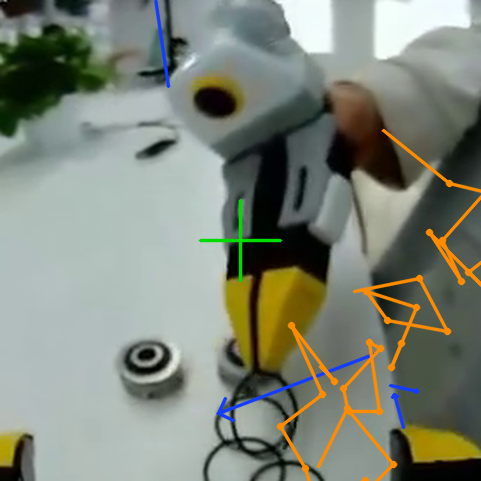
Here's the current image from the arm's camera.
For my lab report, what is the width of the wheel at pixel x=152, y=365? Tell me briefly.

About 0.041 metres across.

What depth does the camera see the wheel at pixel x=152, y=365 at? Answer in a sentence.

Its depth is about 0.222 metres.

